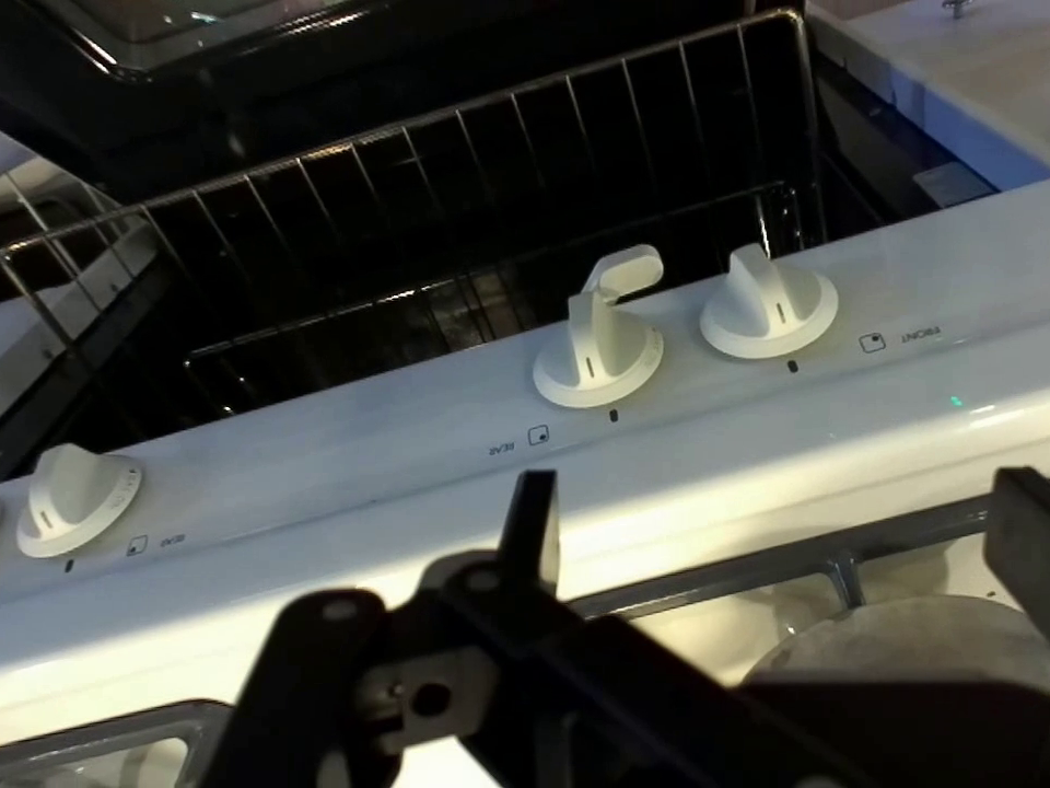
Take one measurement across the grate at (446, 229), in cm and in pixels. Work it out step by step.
True span ~ 65.5 cm
Opposite edges: (62, 344), (816, 120)
Span in pixels = sqrt((816 - 62)**2 + (344 - 120)**2) = 787 px
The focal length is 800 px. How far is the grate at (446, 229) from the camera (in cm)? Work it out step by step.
Distance from the camera = focal length * true span / span in pixels = 800 * 65.5 / 787 = 66.6 cm
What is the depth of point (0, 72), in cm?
60.0
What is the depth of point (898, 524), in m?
0.32
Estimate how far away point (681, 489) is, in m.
0.30
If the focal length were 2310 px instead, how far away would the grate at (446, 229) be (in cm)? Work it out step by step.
Distance from the camera = focal length * true span / span in pixels = 2310 * 65.5 / 787 = 192.3 cm
